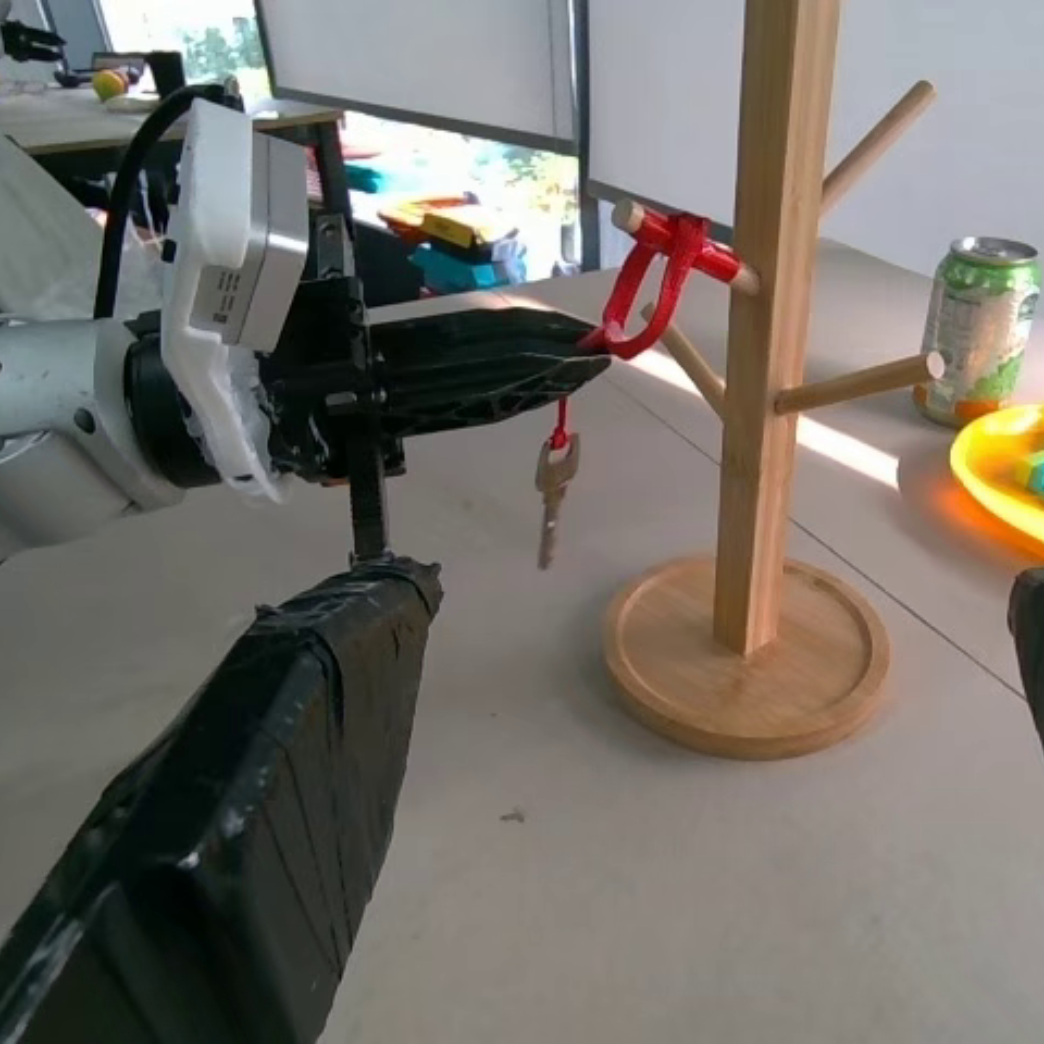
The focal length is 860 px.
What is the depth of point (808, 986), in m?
0.26
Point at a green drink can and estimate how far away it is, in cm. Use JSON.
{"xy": [986, 283], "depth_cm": 52.2}
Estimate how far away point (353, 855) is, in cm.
7.6
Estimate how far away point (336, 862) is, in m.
0.07
